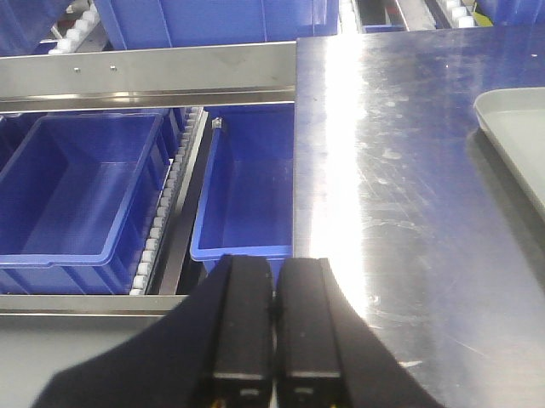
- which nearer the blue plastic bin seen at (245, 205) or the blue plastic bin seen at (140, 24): blue plastic bin seen at (140, 24)
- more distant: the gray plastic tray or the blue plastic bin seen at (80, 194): blue plastic bin
